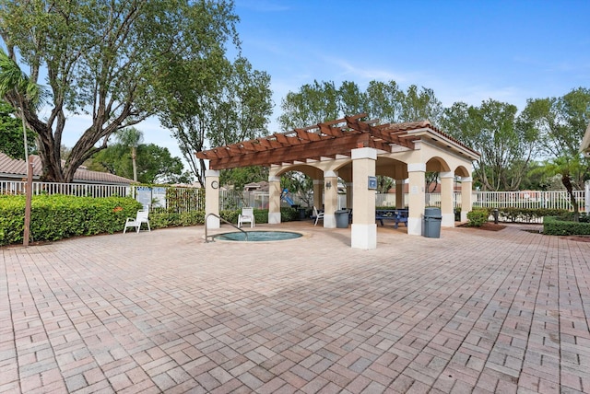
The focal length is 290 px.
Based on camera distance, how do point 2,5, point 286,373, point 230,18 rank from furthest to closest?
1. point 230,18
2. point 2,5
3. point 286,373

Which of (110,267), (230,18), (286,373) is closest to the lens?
(286,373)

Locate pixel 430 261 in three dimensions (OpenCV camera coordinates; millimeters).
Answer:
(3053, 1469, 6594)

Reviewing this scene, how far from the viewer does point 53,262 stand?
21.3 feet

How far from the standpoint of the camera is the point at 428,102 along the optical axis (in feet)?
70.1

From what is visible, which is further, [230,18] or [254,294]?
[230,18]

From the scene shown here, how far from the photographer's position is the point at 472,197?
19297mm

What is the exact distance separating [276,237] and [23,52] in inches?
493

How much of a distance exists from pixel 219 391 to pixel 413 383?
1.46m

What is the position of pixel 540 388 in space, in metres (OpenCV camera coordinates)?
(1.83, 1.43, 2.18)

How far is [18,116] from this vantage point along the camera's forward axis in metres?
13.2

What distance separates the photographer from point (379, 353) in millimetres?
2691

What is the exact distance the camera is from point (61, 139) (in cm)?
1473

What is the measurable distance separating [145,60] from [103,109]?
3.42 metres

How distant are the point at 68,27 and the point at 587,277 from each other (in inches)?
702

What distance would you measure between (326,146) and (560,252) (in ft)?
23.1

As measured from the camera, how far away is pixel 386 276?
17.5 ft

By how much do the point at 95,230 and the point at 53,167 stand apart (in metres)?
6.04

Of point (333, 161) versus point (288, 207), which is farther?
point (288, 207)

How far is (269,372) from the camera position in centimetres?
239

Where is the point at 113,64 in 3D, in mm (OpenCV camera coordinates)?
(-8242, -6019, 13273)

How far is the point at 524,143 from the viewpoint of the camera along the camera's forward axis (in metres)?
22.9

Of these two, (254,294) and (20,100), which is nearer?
(254,294)
